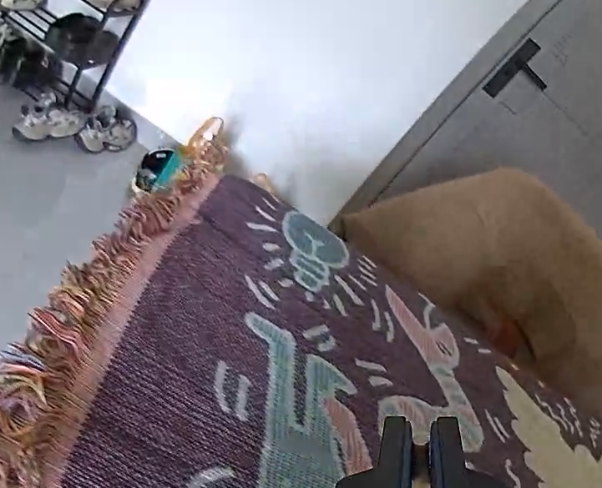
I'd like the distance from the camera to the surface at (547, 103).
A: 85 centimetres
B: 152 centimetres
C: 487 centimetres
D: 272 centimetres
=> B
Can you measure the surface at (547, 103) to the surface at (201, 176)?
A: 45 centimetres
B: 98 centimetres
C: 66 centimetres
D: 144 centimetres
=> D
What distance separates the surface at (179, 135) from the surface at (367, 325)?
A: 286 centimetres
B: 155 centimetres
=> B
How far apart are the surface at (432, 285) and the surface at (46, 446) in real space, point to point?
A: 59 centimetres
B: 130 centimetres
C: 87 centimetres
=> A
